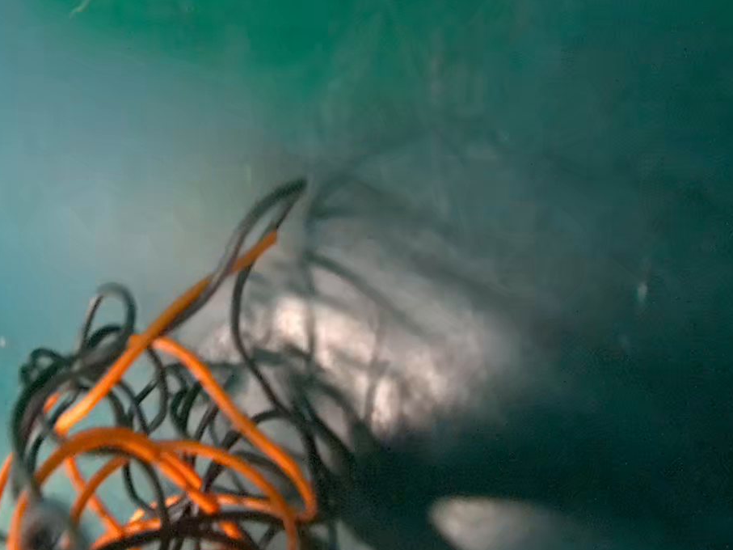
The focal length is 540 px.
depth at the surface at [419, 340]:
9.7 cm
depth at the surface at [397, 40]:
9.1 cm
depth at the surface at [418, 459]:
10.0 cm
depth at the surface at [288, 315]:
10.8 cm
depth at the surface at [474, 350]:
9.3 cm
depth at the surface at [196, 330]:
12.0 cm
